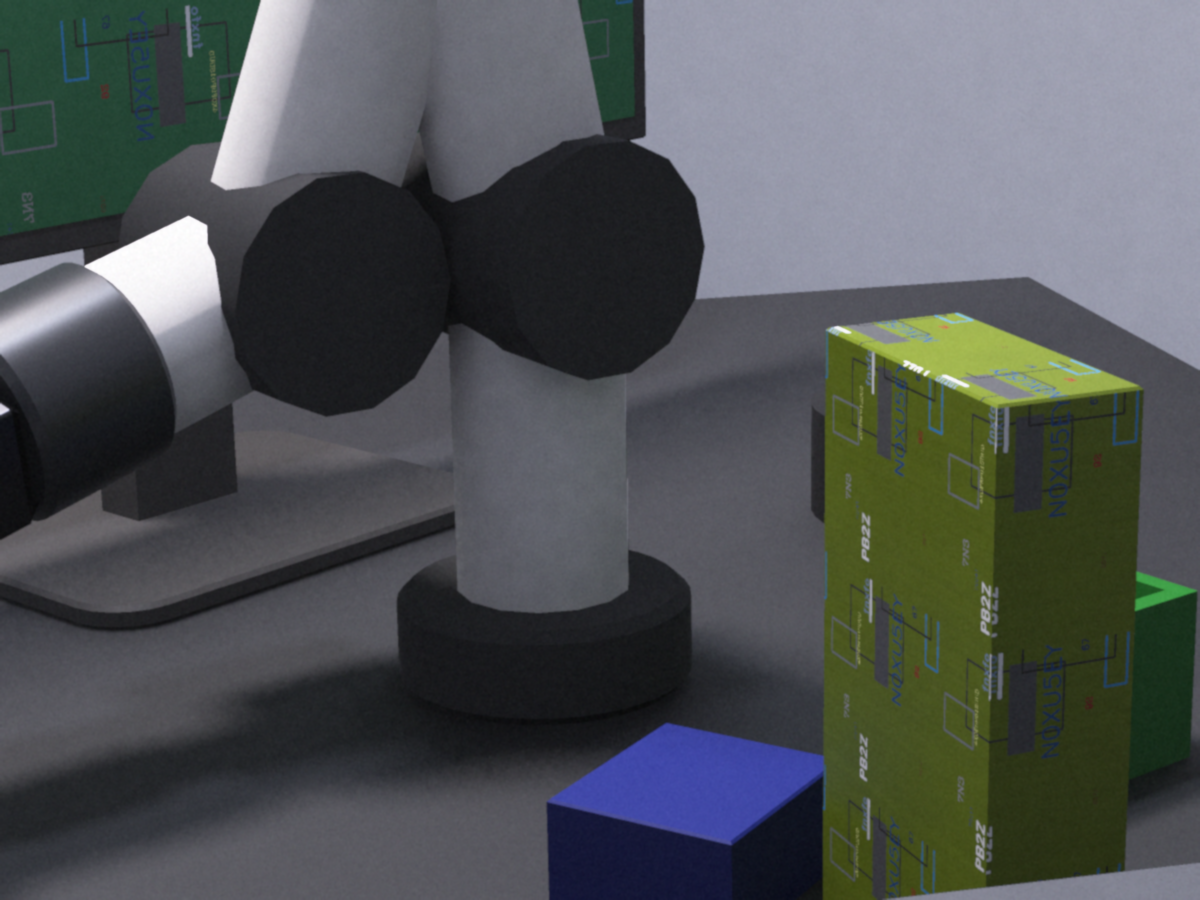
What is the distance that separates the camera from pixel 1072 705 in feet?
2.158

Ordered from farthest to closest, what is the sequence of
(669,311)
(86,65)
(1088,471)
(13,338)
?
(86,65)
(669,311)
(13,338)
(1088,471)

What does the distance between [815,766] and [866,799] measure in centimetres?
5.9

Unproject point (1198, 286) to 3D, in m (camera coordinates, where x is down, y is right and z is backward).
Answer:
(-0.266, 0.972, -4.234)

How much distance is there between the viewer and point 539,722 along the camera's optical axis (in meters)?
0.905

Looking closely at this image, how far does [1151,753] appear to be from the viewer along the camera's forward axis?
856 mm

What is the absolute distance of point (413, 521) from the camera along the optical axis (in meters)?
1.108

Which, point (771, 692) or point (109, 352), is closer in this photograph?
point (109, 352)

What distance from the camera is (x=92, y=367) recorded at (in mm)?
809

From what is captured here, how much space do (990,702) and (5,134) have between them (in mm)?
527

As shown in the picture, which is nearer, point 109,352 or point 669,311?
point 109,352

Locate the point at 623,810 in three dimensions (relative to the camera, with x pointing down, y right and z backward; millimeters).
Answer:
(104, 7, -751)

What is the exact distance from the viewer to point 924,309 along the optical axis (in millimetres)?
1515

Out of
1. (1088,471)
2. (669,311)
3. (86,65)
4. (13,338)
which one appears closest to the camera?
(1088,471)

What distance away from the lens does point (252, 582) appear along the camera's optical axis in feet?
3.424

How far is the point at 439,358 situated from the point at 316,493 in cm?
28.7

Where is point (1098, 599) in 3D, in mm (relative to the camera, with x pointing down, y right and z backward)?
(37, 125, -653)

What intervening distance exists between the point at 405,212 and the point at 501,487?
0.105 m

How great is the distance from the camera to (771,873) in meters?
0.753

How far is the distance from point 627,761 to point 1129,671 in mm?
180

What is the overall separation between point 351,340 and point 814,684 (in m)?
0.214

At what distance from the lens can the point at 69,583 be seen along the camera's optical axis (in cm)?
103.4

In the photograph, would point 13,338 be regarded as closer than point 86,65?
Yes
